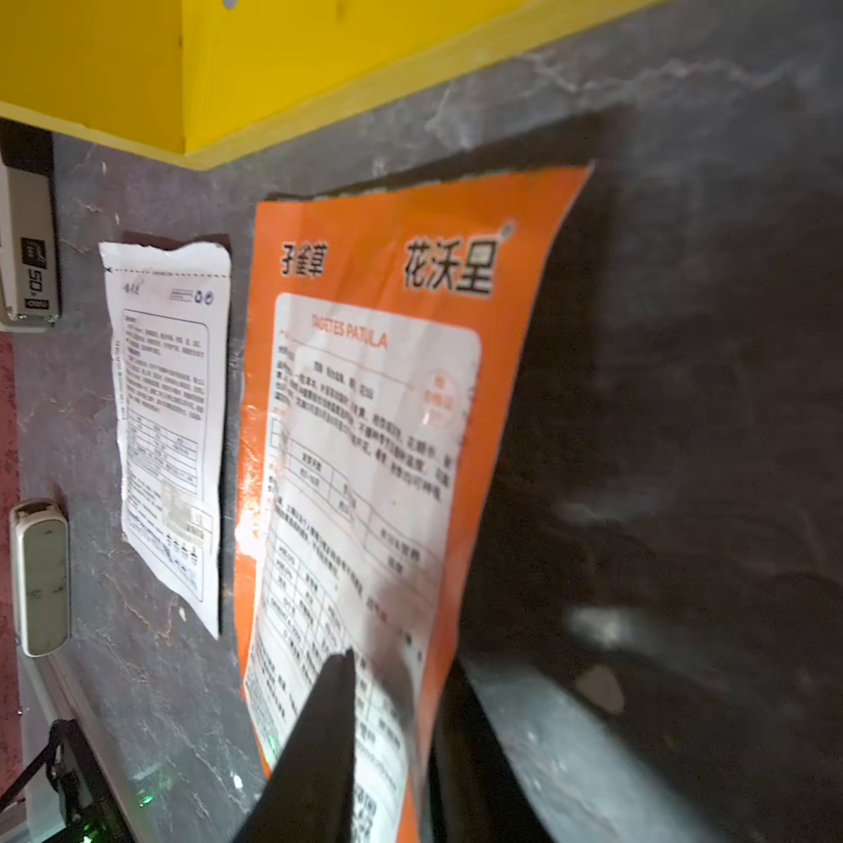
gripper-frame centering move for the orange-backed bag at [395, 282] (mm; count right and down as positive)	[1, -65]
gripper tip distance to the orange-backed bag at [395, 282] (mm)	77
